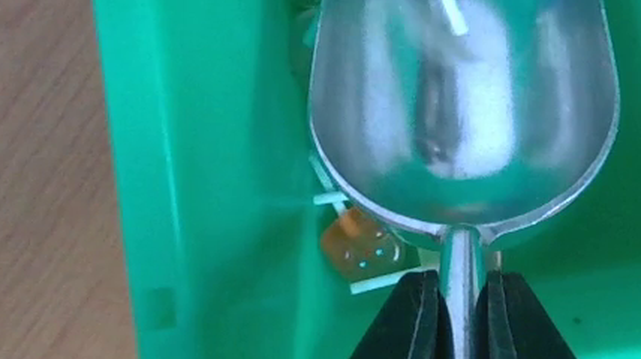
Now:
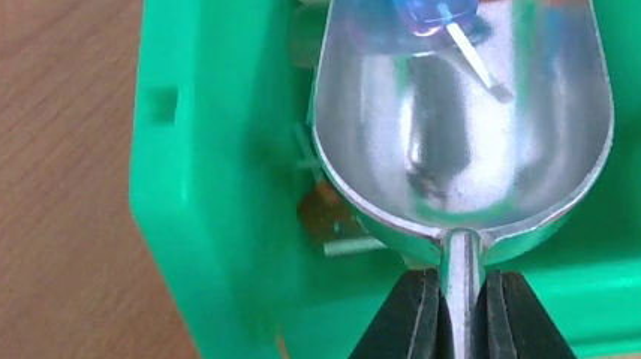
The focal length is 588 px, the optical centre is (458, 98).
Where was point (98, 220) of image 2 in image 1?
hidden
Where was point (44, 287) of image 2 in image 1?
[114, 258]
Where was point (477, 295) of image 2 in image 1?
on the gripper
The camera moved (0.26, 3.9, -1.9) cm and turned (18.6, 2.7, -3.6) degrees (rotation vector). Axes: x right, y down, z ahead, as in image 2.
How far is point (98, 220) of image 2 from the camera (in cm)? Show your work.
Match in image 1: hidden, so can't triangulate
Estimated depth ≈ 16.9 cm
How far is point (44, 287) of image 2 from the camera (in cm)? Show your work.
Match in image 1: (114, 258)
Lens distortion: too large to triangulate
Estimated depth ≈ 16.2 cm
